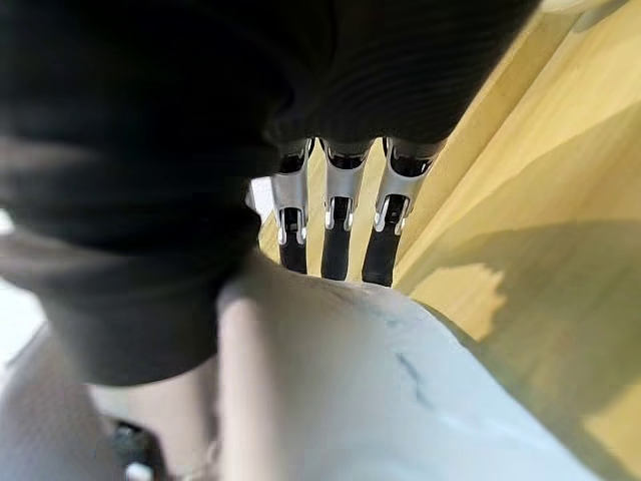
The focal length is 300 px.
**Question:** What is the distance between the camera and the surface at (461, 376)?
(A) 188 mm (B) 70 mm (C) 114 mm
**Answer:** B

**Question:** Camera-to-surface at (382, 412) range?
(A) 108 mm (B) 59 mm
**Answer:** B

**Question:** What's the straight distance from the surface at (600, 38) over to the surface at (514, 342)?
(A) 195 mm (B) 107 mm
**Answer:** B

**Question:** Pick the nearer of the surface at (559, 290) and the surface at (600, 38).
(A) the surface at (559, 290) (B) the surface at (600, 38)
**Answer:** A

